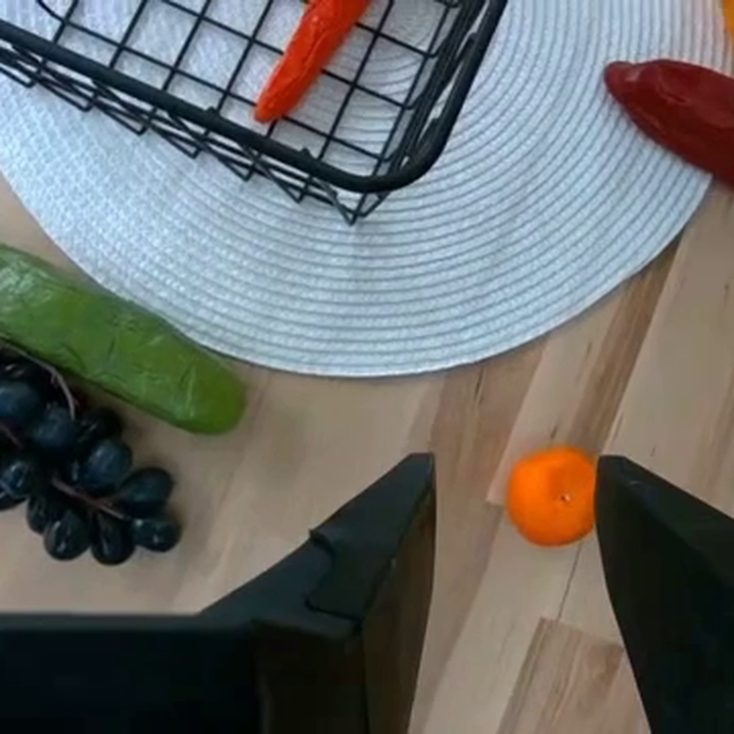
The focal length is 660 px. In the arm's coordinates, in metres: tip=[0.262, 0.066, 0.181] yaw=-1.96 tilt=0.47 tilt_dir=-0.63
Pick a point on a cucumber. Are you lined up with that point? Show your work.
Cucumber: at (43, 325)
Where the gripper would land: (441, 459)
Offset right in the image: about -0.157 m
Offset up in the image: about 0.053 m
Image right, in the arm's axes = (cos(yaw), sin(yaw)) = (cos(-1.96), sin(-1.96)) = (-0.379, -0.925)
Image up, in the arm's axes = (-sin(yaw), cos(yaw)) = (0.925, -0.379)
Move = offset right * image right + offset up * image up = -0.157 * (-0.379, -0.925) + 0.053 * (0.925, -0.379) = (0.109, 0.125) m
New position = tip + move = (0.262, 0.066) + (0.109, 0.125) = (0.371, 0.191) m
Distance to move = sqrt(0.109^2 + 0.125^2) = 0.166 m
Lined up (within 0.02 m)? 0.166 >= 0.02, so no
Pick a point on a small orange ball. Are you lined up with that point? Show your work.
Small orange ball: at (553, 496)
Where the gripper would land: (441, 459)
Offset right in the image: about 0.044 m
Offset up in the image: about -0.015 m
Image right, in the arm's axes = (cos(yaw), sin(yaw)) = (cos(-1.96), sin(-1.96)) = (-0.379, -0.925)
Image up, in the arm's axes = (-sin(yaw), cos(yaw)) = (0.925, -0.379)
Move = offset right * image right + offset up * image up = 0.044 * (-0.379, -0.925) + (-0.015) * (0.925, -0.379) = (-0.031, -0.035) m
New position = tip + move = (0.262, 0.066) + (-0.031, -0.035) = (0.231, 0.031) m
Distance to move = sqrt((-0.031)^2 + (-0.035)^2) = 0.047 m
Lined up (within 0.02 m)? 0.047 >= 0.02, so no
